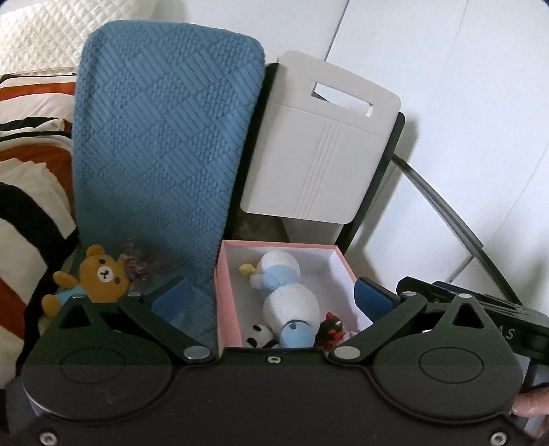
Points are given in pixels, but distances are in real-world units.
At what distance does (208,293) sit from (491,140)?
0.779 m

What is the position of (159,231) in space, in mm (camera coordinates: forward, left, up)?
(559, 264, -19)

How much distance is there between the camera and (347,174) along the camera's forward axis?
0.610 meters

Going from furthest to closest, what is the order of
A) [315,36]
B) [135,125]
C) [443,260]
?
1. [315,36]
2. [443,260]
3. [135,125]

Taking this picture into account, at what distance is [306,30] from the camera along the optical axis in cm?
102.6

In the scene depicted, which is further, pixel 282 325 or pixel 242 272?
pixel 242 272

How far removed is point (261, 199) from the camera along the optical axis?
0.582m

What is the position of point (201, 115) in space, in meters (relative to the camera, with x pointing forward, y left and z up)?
(0.438, 0.134, 0.197)

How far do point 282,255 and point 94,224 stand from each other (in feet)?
1.542

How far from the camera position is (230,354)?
0.066m

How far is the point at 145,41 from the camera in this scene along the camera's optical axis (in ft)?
1.111

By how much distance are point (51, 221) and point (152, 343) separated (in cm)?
60.4

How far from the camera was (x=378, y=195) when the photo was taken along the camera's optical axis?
79.0cm

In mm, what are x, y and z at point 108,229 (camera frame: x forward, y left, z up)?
(529, 395, -14)

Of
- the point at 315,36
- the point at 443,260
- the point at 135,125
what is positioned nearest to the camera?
the point at 135,125

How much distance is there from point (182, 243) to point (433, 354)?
0.590 meters

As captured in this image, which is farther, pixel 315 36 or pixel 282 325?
pixel 315 36

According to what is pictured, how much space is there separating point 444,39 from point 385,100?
0.353 m

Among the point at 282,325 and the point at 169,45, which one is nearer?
the point at 169,45

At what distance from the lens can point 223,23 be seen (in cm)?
94.1

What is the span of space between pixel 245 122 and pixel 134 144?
0.222m

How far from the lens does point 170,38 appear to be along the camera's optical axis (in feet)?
1.139

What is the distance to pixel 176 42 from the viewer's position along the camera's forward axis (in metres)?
0.353
